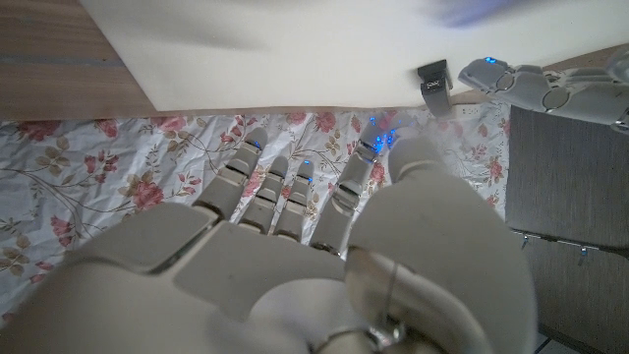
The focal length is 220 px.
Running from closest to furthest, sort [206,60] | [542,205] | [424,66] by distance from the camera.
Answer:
[206,60]
[424,66]
[542,205]

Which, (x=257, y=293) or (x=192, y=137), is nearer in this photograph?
(x=257, y=293)

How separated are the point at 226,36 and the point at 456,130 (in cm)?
93.0

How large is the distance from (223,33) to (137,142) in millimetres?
415

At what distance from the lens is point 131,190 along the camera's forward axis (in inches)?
18.51

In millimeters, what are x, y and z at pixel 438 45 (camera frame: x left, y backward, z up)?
(-140, -254, 149)

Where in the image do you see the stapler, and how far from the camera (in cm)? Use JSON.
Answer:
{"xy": [433, 80], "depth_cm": 31.5}

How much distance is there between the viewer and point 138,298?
5.1 centimetres

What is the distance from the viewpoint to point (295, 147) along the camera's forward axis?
600 millimetres

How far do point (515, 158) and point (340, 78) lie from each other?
2.310 meters

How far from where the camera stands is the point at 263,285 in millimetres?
61

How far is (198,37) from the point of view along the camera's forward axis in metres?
0.186

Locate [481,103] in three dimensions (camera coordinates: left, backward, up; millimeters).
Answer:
(-642, -867, 295)

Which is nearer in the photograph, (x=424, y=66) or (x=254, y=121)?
(x=424, y=66)

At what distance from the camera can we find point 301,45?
0.220 metres

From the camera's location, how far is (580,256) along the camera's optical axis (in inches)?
65.36

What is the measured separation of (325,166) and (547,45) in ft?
1.495

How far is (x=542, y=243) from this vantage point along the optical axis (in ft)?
6.017
